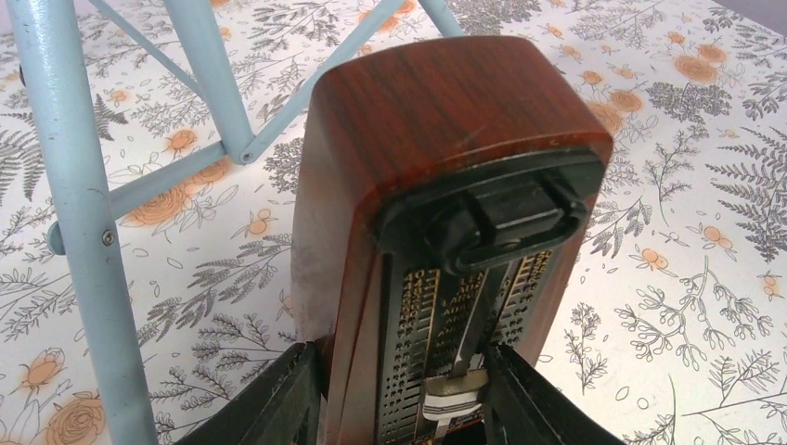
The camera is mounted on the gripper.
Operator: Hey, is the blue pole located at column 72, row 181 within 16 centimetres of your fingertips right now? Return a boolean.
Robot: true
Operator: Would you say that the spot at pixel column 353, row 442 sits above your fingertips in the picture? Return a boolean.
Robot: false
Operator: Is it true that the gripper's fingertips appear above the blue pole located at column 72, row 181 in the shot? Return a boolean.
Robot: false
